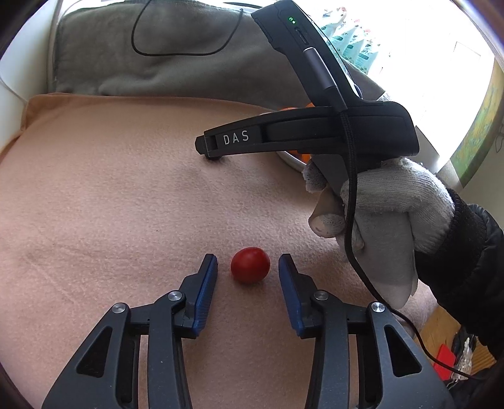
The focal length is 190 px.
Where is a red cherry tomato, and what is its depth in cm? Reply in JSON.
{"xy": [251, 261], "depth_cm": 11.5}
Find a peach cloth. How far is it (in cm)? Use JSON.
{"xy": [112, 208], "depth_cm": 12.9}
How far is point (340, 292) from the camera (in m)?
0.14
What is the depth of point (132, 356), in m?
0.05
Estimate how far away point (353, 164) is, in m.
0.08
